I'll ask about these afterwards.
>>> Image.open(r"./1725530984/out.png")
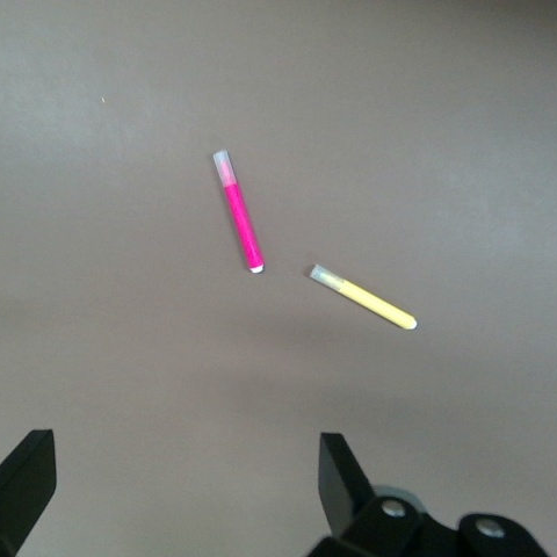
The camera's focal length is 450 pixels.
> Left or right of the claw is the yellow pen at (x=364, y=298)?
Right.
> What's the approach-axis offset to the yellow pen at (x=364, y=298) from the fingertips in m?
0.336 m.
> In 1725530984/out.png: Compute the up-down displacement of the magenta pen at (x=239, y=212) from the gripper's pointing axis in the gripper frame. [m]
Up by 0.094 m.
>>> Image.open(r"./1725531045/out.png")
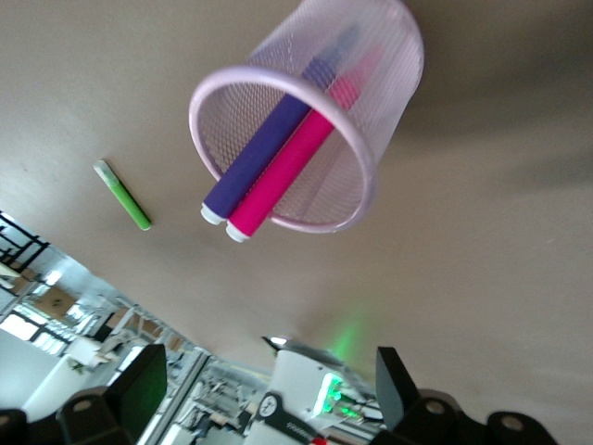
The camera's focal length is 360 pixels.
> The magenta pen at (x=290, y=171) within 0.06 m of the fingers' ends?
No.
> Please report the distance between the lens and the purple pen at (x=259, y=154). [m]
0.146 m.
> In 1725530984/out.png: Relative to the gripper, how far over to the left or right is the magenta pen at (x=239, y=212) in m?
Right by 0.032 m.
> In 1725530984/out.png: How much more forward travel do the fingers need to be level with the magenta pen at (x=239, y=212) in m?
0.324 m.
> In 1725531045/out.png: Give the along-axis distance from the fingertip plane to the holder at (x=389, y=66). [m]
0.007 m.
